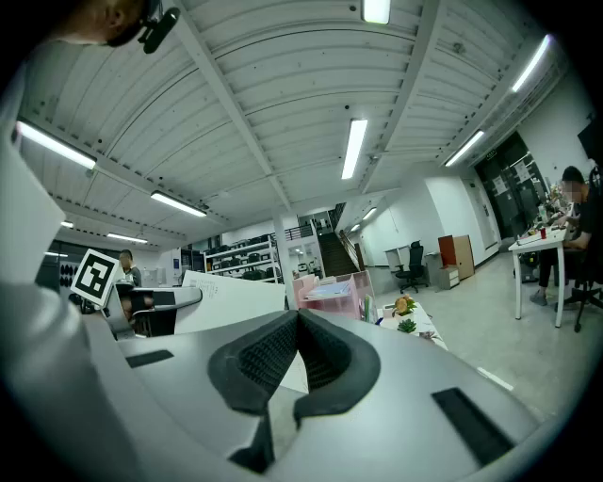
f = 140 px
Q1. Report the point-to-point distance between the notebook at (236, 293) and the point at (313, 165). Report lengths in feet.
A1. About 8.6 feet.

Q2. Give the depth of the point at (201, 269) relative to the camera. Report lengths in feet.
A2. About 20.7 feet.

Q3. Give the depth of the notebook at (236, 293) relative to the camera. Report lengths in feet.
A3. About 0.8 feet.

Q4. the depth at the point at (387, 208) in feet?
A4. About 14.0 feet.

